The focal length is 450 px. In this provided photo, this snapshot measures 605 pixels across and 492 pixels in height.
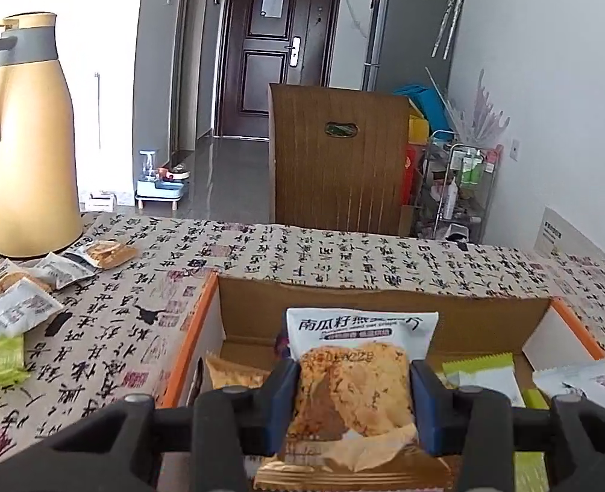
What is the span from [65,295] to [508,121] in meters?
2.009

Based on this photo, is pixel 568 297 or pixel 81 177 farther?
pixel 81 177

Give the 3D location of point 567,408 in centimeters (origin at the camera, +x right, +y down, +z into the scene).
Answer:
(5.8, 3.6, 8.3)

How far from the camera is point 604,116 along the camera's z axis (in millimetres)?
1164

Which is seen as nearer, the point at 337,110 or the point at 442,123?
the point at 337,110

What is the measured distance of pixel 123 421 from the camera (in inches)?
3.42

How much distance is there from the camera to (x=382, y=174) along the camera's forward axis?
1.211 meters

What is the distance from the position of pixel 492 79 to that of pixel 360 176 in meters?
1.425

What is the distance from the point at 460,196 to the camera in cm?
211.2

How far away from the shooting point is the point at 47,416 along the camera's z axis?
0.979 ft

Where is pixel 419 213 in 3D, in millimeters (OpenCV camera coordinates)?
(578, -166, 2191)

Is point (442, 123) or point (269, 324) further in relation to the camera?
point (442, 123)

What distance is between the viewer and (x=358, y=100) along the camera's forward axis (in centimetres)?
117.9

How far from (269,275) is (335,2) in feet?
14.709

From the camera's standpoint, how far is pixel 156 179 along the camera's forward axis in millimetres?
2787

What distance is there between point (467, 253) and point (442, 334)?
0.283 metres

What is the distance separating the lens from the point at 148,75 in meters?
2.697

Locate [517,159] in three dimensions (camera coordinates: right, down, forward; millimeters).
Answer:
(942, -391, 1804)

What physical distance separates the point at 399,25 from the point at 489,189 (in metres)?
1.418

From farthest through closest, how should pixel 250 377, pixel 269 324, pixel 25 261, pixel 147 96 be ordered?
pixel 147 96 > pixel 25 261 > pixel 269 324 > pixel 250 377

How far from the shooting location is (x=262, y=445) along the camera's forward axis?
0.094m

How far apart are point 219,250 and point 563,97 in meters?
1.483

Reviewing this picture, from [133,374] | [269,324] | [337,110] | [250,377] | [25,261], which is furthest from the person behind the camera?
[337,110]
